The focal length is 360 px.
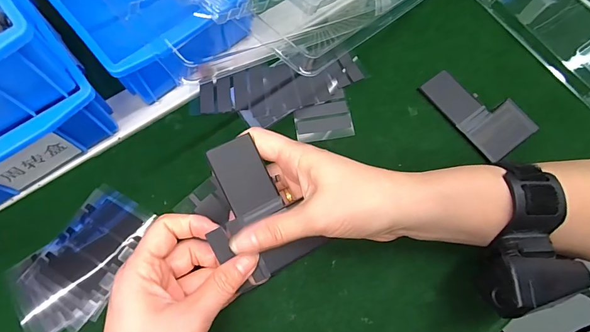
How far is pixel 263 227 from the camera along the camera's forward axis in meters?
0.230

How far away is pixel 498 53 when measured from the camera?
351 mm

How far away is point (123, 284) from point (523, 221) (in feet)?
0.802

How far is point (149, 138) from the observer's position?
31.7cm

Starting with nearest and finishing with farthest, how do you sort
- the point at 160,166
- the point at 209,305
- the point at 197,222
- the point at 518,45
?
the point at 209,305
the point at 197,222
the point at 160,166
the point at 518,45

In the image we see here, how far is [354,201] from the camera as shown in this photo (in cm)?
21.5

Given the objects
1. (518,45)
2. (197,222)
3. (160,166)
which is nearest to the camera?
(197,222)

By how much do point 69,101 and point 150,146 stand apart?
0.244ft

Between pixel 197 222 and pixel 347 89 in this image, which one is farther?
pixel 347 89

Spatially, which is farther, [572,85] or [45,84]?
[572,85]

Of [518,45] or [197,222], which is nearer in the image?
[197,222]

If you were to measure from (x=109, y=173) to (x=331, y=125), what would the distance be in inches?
7.57

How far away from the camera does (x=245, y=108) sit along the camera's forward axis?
32.3 cm

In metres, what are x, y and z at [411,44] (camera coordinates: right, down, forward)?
(0.115, -0.119, 0.349)

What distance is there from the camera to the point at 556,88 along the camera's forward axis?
33.6 centimetres

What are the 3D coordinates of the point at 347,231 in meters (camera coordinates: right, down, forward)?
(0.031, 0.039, 0.215)

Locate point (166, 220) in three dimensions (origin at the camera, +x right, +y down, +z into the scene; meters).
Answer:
(-0.084, 0.035, 0.240)

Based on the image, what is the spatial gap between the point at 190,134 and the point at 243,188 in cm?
9.6

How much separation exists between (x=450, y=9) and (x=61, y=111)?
0.361 m

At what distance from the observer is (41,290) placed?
0.274 meters

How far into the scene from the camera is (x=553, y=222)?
22.4 centimetres

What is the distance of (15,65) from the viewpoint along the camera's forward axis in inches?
8.32

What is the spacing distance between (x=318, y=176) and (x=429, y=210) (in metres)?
0.071
